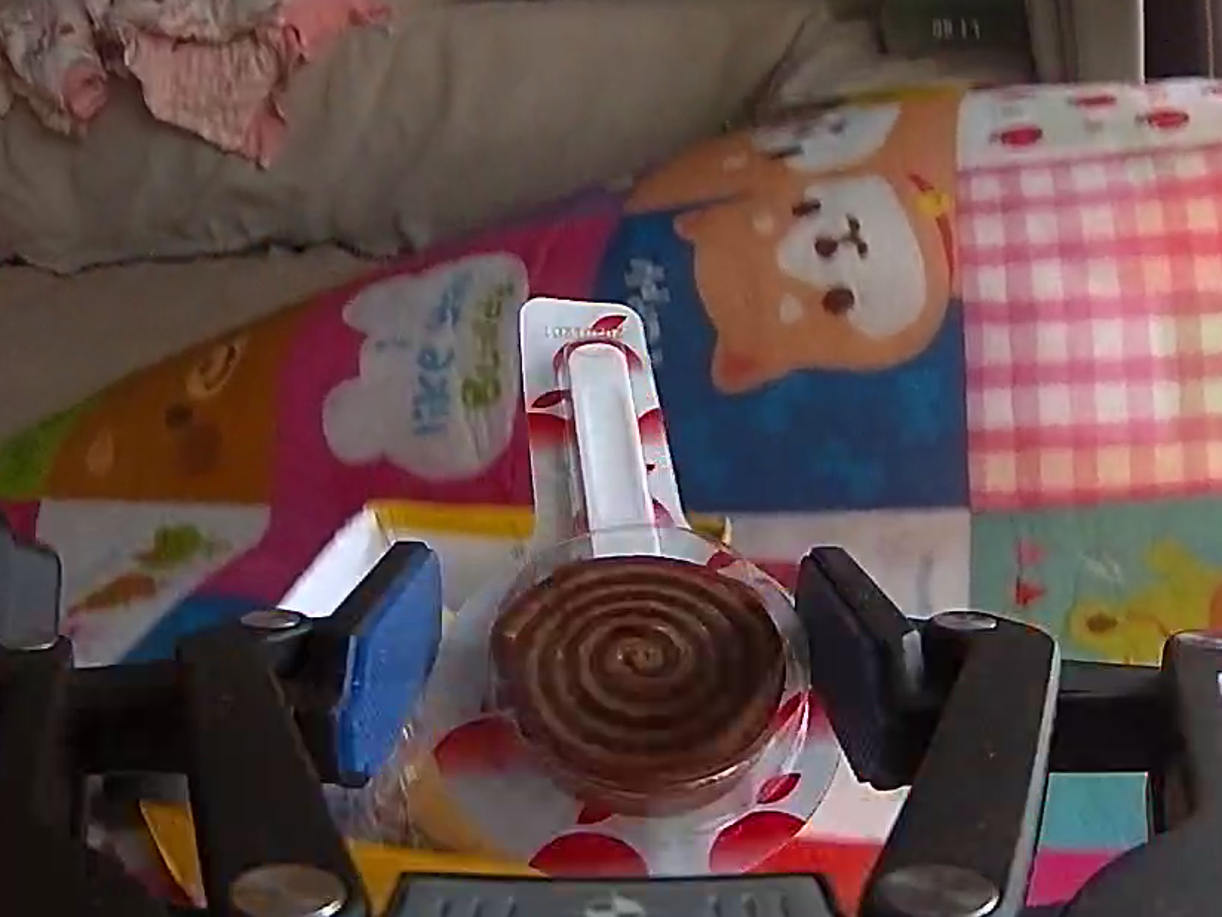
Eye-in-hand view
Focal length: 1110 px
<question>How far should the jaws open to grab the chocolate swirl lollipop? No need to be exact. Tell me briefly.</question>
<answer>About 3 centimeters, judging by the image.</answer>
<question>What distance separates the chocolate swirl lollipop from the camera? No need to be exact. Tell me briefly.</question>
<answer>13 centimeters.</answer>
